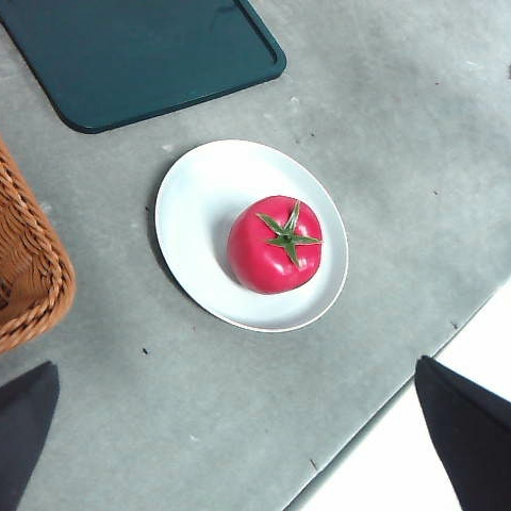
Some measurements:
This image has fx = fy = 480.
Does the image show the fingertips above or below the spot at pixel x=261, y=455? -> The fingertips appear above the spot at pixel x=261, y=455 in the image.
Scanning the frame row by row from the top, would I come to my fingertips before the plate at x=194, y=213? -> No.
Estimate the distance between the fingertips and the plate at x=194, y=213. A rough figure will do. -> The fingertips are 12 inches from the plate at x=194, y=213.
